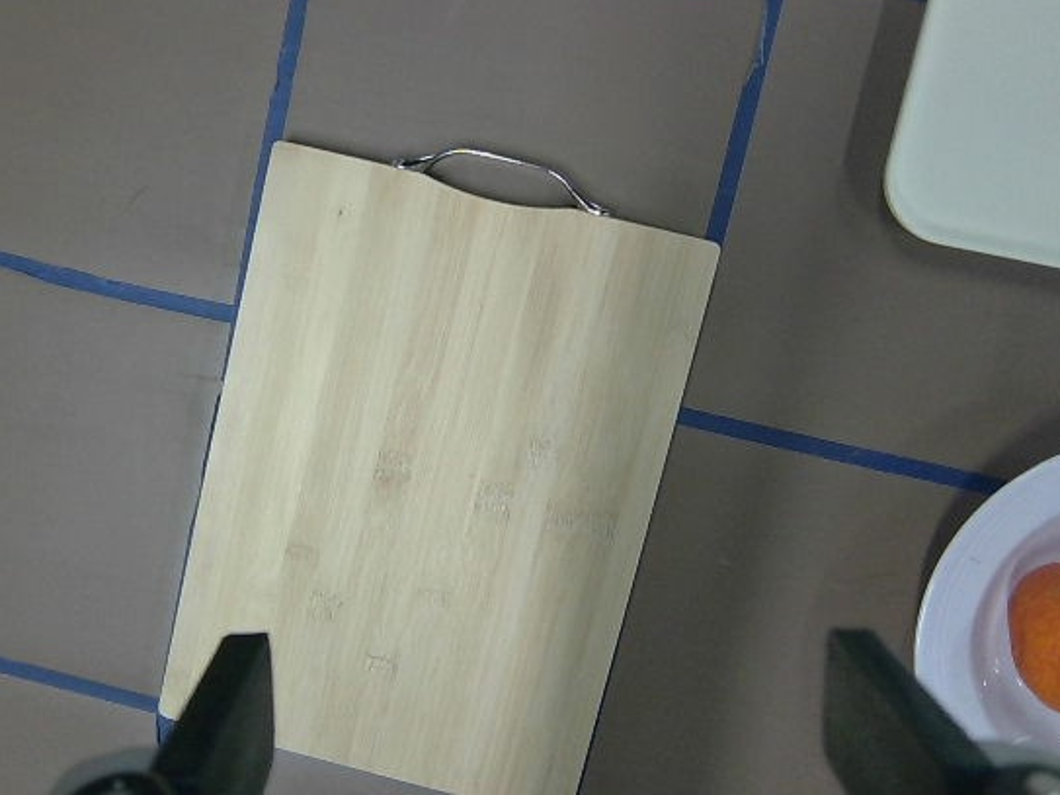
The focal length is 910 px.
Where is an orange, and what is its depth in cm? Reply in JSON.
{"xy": [1047, 610], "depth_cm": 44.4}
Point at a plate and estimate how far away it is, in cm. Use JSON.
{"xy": [1031, 526], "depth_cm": 45.6}
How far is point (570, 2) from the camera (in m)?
0.470
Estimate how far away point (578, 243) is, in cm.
47.7
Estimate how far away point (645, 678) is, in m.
0.508
